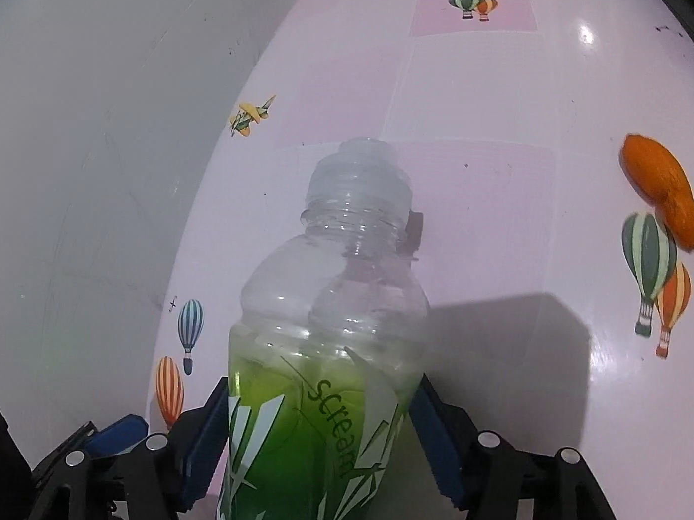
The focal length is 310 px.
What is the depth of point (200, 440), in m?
0.081
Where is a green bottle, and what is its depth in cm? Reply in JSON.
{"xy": [327, 338], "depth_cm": 9.0}
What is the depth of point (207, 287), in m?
0.264
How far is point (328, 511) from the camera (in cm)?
8.7
